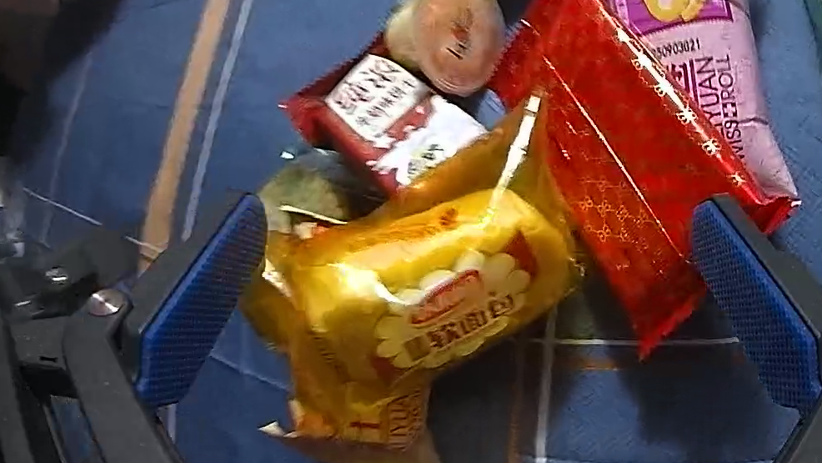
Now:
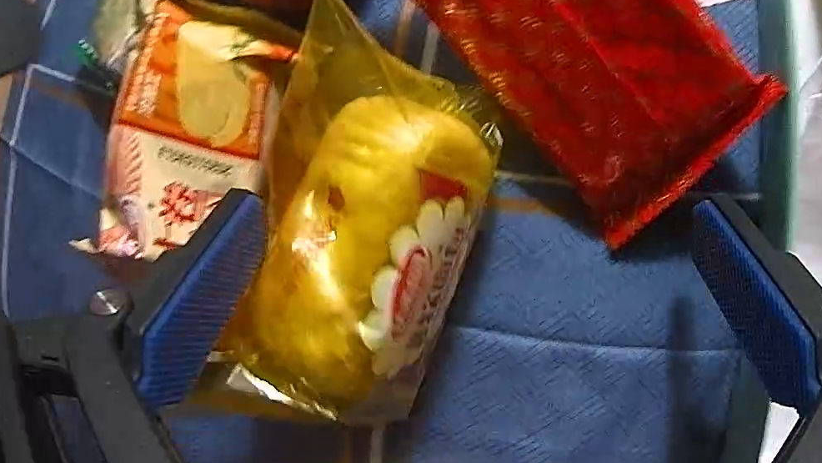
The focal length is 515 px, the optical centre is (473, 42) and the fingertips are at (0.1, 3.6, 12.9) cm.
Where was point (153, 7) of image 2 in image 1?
[309, 234]
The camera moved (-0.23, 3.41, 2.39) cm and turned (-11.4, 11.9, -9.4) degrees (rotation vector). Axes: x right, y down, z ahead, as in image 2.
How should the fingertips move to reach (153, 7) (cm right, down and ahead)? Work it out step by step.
In image 1: (309, 234)
Lens distortion: too large to triangulate
Estimated depth ≈ 12.9 cm
Right of the camera ≈ -9.3 cm
Down from the camera ≈ -1.0 cm
From the fingertips = (right, down, depth) - fingertips = (-9.3, -1.0, 12.9) - (0.1, 3.6, 12.9) = (-9.4, -4.6, 0.0) cm
Would the fingertips close on that exact spot? no
